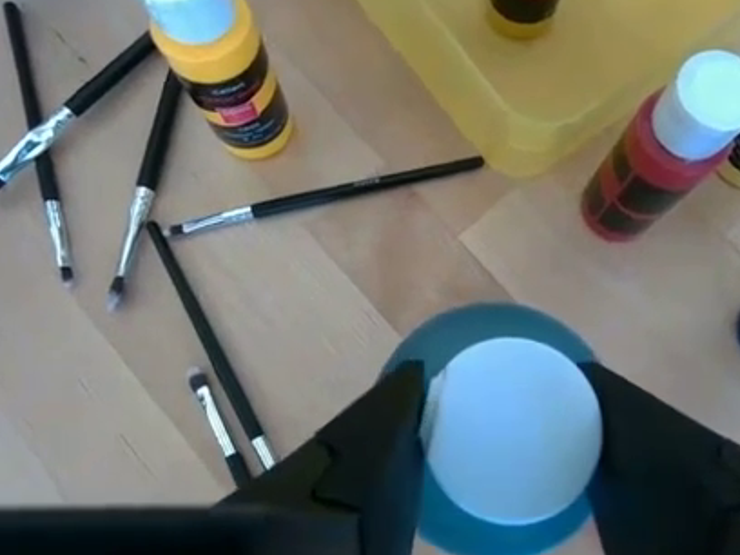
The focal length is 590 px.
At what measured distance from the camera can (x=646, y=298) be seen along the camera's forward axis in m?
0.247

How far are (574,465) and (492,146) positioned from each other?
18.5 centimetres

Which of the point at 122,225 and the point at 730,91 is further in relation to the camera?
the point at 122,225

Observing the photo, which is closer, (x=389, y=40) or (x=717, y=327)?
(x=717, y=327)

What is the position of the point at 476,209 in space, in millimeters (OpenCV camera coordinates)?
(48, -31, 263)

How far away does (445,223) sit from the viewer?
26.2 centimetres

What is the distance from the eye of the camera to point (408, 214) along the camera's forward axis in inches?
10.42

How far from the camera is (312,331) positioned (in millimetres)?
255

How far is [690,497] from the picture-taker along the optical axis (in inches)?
2.42

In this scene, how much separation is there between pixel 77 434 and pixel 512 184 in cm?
21.1

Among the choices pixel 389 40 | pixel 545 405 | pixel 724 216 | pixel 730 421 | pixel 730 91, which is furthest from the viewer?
pixel 389 40

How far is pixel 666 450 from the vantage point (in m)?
0.067

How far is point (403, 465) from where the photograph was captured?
0.081 meters

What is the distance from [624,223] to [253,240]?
0.159 metres

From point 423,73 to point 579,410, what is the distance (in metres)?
0.216

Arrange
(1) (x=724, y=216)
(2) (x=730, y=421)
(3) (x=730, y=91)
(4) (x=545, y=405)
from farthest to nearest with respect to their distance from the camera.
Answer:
(1) (x=724, y=216), (2) (x=730, y=421), (3) (x=730, y=91), (4) (x=545, y=405)

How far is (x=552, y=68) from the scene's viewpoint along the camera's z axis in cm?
27.7

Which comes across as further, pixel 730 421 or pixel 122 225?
pixel 122 225

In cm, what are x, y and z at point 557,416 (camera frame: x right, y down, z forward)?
(2.7, 2.0, 8.3)

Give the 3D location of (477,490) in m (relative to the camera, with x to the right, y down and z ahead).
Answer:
(0.015, 0.030, 0.082)

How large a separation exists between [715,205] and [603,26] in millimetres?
105

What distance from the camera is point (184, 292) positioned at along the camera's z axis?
260mm

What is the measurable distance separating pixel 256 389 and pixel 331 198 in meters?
0.088
